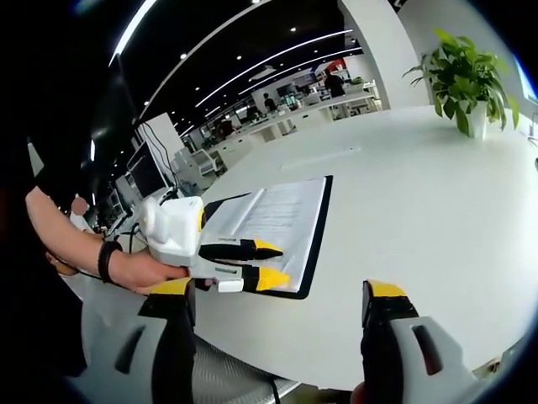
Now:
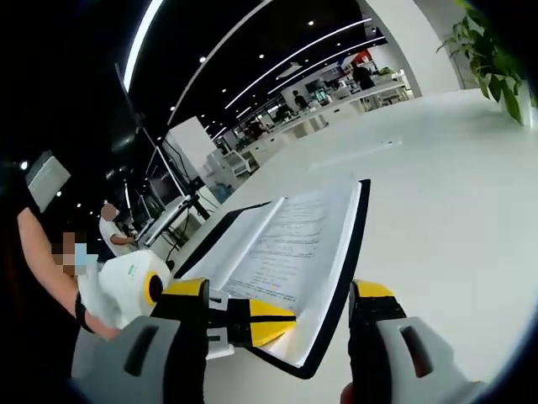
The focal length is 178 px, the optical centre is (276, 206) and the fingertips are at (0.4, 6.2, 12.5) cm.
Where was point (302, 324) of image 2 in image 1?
[291, 266]
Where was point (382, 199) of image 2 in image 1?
[344, 194]
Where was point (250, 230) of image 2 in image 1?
[237, 212]
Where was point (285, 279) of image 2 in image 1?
[273, 240]
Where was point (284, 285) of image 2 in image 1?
[273, 243]
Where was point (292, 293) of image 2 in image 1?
[280, 249]
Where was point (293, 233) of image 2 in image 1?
[276, 211]
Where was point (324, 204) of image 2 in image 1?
[299, 193]
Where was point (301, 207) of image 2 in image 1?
[280, 194]
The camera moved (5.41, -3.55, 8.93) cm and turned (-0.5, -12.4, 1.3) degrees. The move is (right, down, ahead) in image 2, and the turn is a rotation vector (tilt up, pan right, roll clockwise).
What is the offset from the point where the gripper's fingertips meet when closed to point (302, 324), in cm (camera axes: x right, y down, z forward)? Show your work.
Match in image 1: (291, 266)
Lens distortion: too large to triangulate
Depth by eye ~ 14.5 cm
Right of the camera ~ 2.5 cm
Down from the camera ~ 11.6 cm
Offset = (right, down, depth) - fingertips = (2.5, 11.6, 14.5) - (0.4, 6.2, 12.5) = (2.1, 5.4, 2.0) cm
Is that point where the fingertips would close? no
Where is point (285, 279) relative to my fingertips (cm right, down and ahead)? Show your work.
Match in image 1: (273, 240)
Lens distortion: too large to triangulate
Depth by eye ~ 21.2 cm
Right of the camera ~ 1.1 cm
Down from the camera ~ 9.2 cm
Offset = (right, down, depth) - fingertips = (1.1, 9.2, 21.2) - (0.4, 6.2, 12.5) = (0.7, 3.0, 8.7) cm
Is that point where the fingertips would close? no
